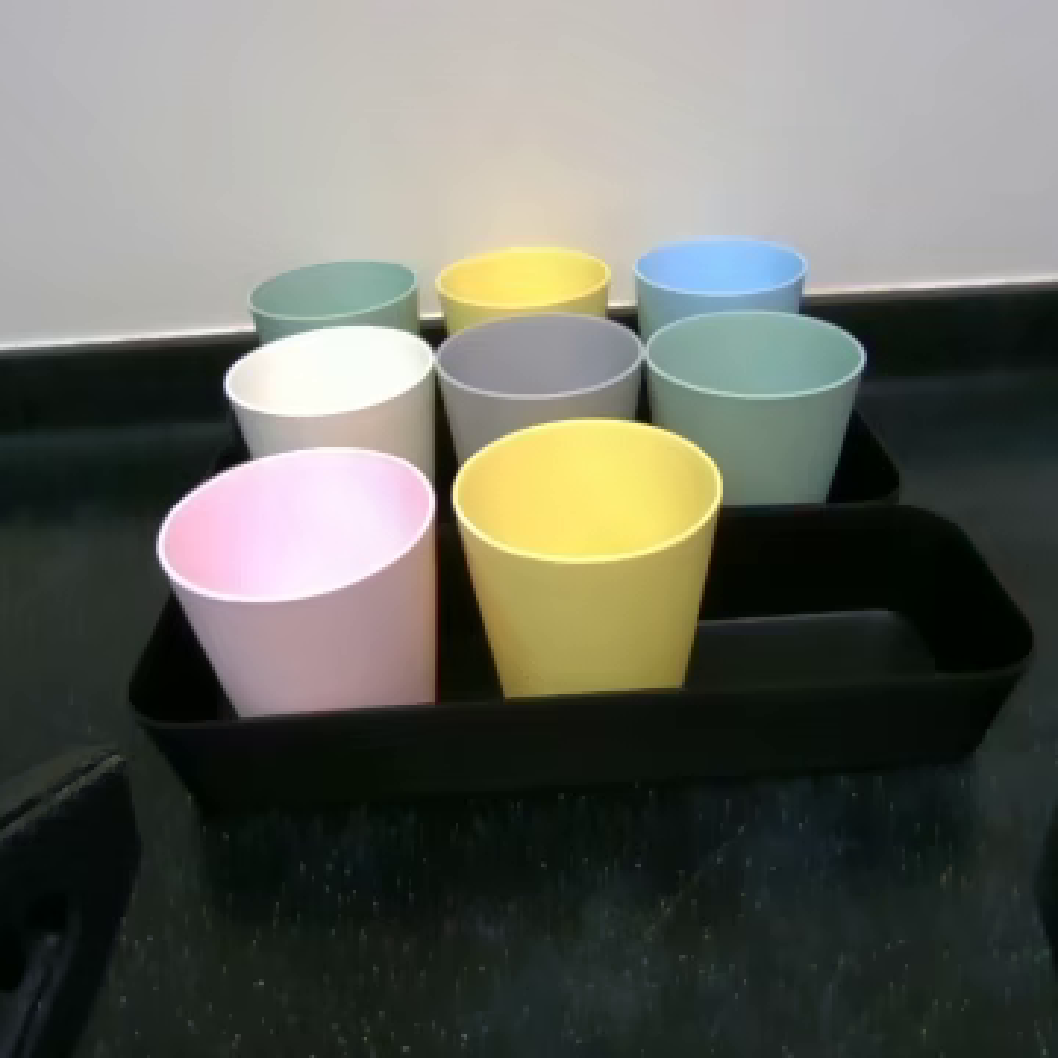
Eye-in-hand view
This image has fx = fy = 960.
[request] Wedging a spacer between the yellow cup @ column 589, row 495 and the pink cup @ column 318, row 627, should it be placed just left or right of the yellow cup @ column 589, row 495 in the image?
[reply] left
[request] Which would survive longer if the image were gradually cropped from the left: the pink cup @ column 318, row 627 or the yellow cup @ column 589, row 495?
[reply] the yellow cup
